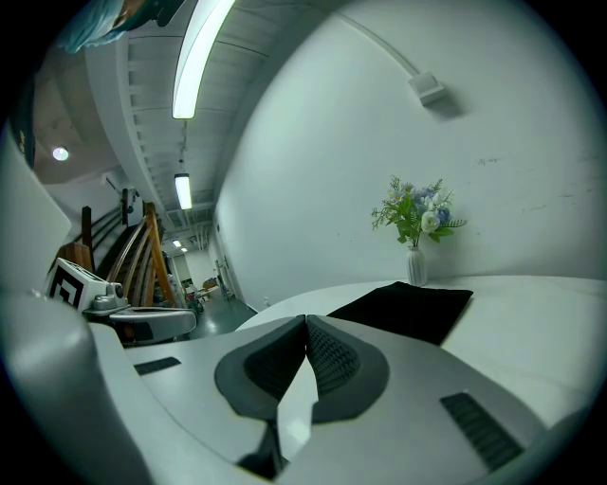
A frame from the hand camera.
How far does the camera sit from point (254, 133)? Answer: It's 104.5 cm away.
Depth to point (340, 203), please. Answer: It's roughly 60.8 cm from the lens.
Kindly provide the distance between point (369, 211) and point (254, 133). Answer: ~122.2 cm
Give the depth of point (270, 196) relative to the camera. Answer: Estimated at 103.6 cm.
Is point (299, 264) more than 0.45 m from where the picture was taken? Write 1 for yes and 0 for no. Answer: 1
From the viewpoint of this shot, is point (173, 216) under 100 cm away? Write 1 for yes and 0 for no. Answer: 0
